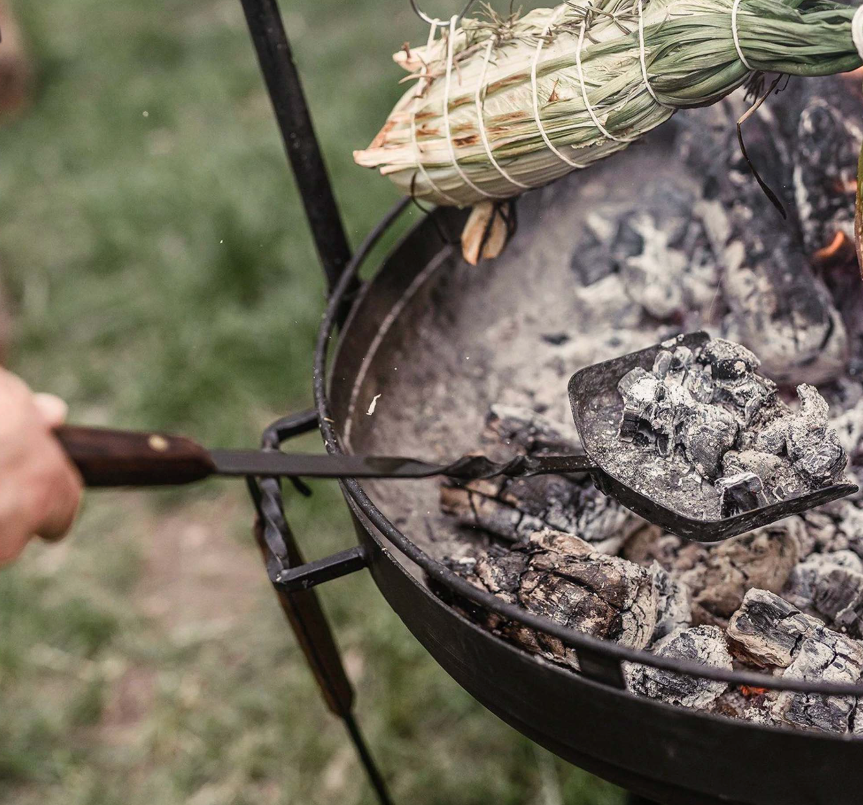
### i need the depth for the burnt log located at (563, 592)
Answer in cm. A rough figure will do.
Relative to the camera, the burnt log located at (563, 592) sits at a depth of 67 cm.

### Before I do anything, I need to know how wide the burnt log located at (563, 592) is. Answer in cm. A rough figure will do.
To grasp the burnt log located at (563, 592), the gripper must open about 7 cm.

